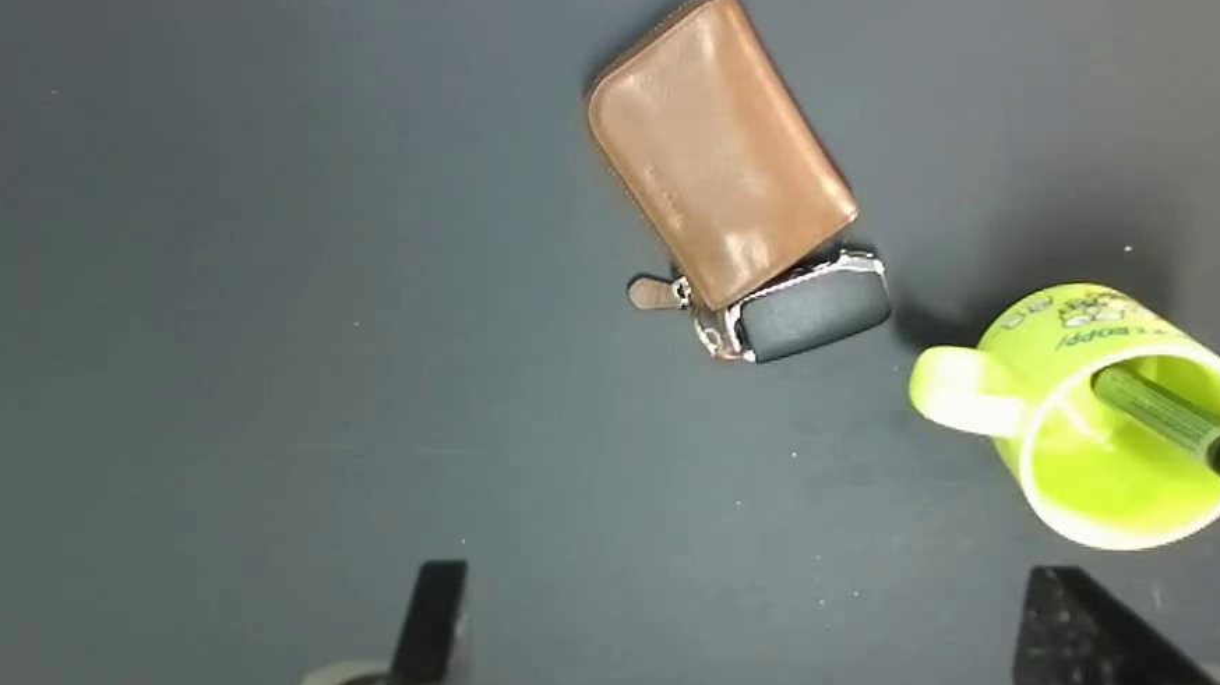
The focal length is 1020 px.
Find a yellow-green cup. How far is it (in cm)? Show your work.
Location: (1121, 493)
Endpoints: (997, 319), (1219, 515)
Apparent size = √((1219 − 997)² + (515 − 319)²) = 296 px
True size ≈ 12.1 cm
Depth = focal length × true size / apparent size = 1020 × 12.1 / 296 = 41.7 cm
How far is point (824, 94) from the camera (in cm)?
44.2
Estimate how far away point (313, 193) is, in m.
0.487
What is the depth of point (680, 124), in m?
0.434
